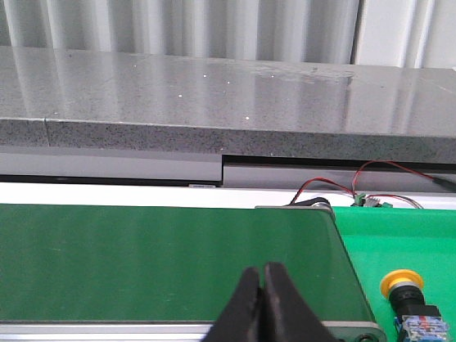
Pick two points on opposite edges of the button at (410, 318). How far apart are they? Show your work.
Real size ≈ 3.6 cm
Endpoints: (394, 323), (439, 311)
Size in the image = √((439 - 394)² + (323 - 311)²) = 47 px
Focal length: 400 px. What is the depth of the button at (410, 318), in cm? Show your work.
Distance from the camera = focal length · real size / size in the image = 400 · 3.6 / 47 = 30.6 cm
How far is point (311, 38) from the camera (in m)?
1.080
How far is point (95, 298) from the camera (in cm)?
27.2
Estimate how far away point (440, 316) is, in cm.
32.4
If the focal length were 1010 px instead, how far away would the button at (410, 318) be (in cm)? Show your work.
Distance from the camera = focal length · real size / size in the image = 1010 · 3.6 / 47 = 77.4 cm
